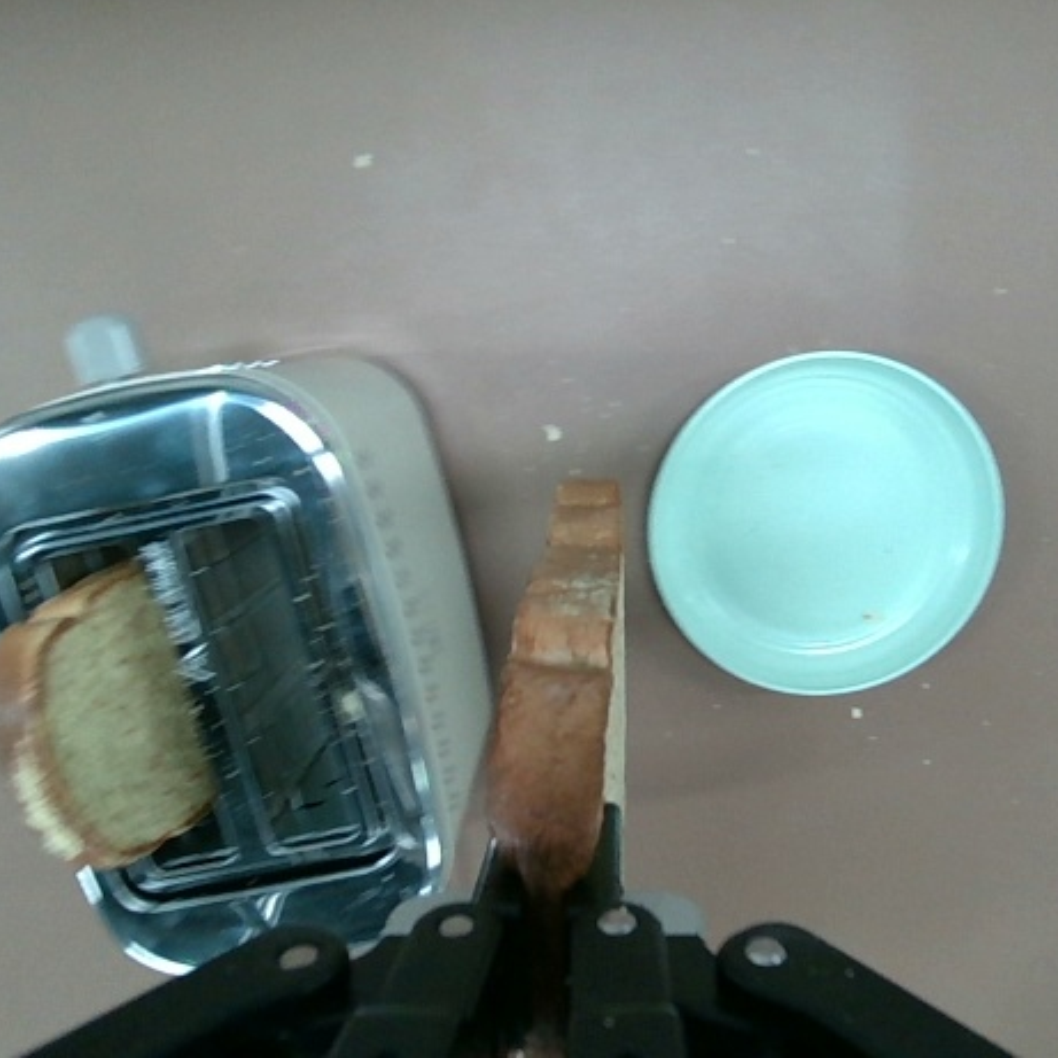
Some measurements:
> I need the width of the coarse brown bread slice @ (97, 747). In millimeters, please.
Best guess: 75mm.
